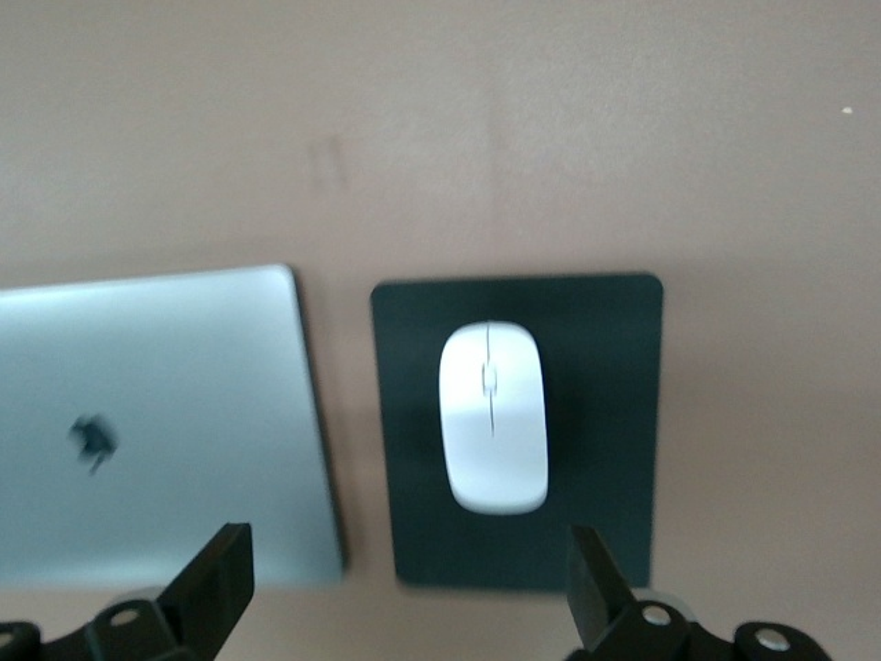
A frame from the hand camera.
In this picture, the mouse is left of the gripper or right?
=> right
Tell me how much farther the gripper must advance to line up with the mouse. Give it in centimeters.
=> 12.7 cm
